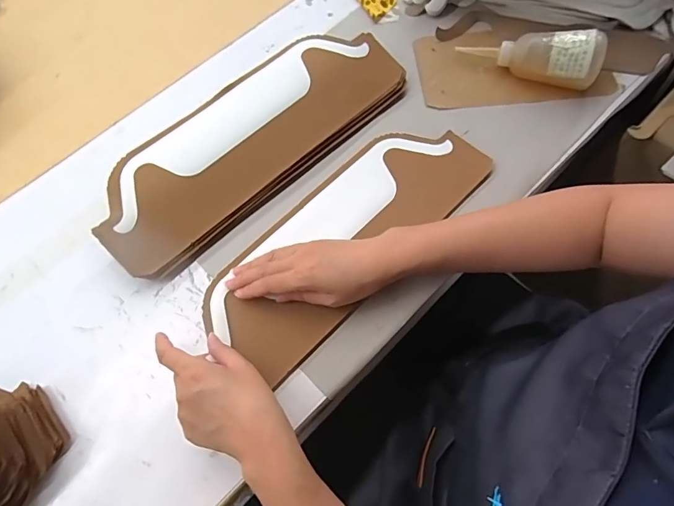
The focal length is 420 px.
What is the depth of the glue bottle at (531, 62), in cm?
54.1
